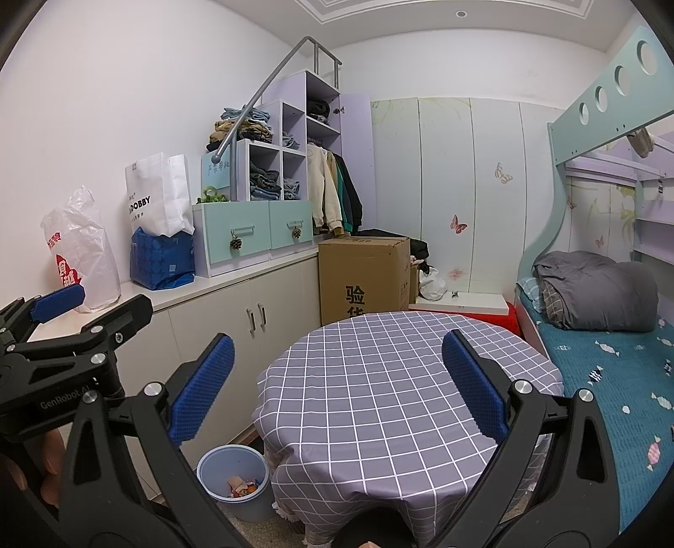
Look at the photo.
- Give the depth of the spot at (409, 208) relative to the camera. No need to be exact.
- around 185 centimeters
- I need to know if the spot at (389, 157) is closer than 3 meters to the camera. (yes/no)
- yes
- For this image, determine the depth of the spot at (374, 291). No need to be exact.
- around 132 centimeters
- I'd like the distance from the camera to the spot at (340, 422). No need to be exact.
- around 33 centimeters
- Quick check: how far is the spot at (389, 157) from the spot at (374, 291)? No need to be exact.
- around 110 centimeters
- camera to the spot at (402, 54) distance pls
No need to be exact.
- around 160 centimeters
